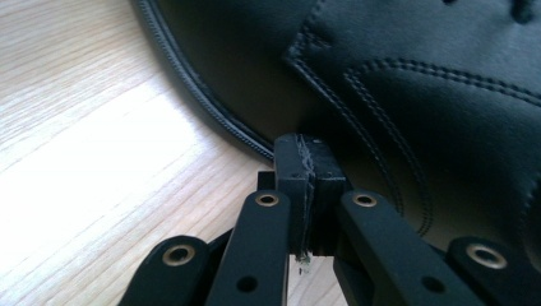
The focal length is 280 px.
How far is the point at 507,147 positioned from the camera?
0.244ft

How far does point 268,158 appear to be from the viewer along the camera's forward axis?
129 mm

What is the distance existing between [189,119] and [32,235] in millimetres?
74

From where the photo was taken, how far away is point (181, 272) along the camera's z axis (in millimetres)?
54

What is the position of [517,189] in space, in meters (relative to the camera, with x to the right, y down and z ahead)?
(0.069, 0.010, 0.077)

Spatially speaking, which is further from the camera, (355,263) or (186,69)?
(186,69)

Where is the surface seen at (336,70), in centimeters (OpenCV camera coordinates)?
(2.1, -2.6, 8.7)

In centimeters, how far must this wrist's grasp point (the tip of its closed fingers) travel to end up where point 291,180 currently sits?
3.6

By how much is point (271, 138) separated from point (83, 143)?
0.255 feet

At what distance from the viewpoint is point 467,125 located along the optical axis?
7.7 centimetres

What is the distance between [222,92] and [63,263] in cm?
9.0

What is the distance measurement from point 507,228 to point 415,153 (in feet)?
0.099

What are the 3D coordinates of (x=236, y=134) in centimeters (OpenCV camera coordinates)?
(-1.5, -0.8, 12.6)

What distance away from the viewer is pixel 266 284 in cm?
4.9

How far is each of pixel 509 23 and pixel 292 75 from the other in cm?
5.9

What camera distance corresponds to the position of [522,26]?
6.8cm

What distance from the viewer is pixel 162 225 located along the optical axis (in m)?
0.116

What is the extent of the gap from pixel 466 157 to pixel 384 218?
0.117 feet

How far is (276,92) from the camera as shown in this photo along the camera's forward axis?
0.103 meters

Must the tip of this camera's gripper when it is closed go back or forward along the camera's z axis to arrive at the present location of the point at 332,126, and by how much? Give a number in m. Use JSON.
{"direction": "back", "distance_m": 0.026}

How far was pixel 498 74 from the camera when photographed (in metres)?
0.071

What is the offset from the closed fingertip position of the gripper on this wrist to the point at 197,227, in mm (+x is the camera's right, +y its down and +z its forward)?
(-42, 31, 9)

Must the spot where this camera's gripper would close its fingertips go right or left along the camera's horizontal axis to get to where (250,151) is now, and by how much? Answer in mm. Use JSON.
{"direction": "left", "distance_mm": 20}

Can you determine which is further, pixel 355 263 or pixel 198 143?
pixel 198 143

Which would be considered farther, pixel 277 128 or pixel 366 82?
pixel 277 128
